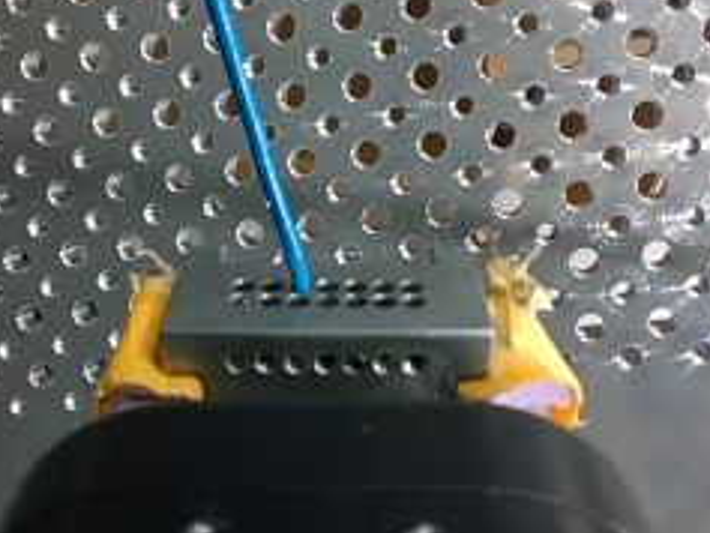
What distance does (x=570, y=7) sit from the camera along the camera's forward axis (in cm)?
25.1

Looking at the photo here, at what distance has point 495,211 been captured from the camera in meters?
0.268

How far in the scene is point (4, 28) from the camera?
0.276m

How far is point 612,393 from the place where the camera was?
27.5 centimetres

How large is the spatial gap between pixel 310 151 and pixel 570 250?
8.3cm

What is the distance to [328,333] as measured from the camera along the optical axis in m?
0.122

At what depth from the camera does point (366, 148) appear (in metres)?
0.273

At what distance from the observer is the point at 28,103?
280 mm

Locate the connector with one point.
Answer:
[328, 321]

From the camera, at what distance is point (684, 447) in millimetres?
276

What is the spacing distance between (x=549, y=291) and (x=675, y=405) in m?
0.051

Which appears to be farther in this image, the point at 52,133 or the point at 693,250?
the point at 52,133

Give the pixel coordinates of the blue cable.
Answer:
[238, 79]

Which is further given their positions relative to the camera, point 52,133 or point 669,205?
point 52,133

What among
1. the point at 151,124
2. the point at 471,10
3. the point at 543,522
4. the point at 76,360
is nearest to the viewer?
the point at 543,522

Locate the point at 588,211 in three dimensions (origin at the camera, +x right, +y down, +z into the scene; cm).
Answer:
(6.8, -1.6, 26.4)

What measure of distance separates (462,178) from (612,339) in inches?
2.59

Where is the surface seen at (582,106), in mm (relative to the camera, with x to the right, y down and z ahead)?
(65, -46, 257)

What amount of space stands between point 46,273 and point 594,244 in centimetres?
17.4
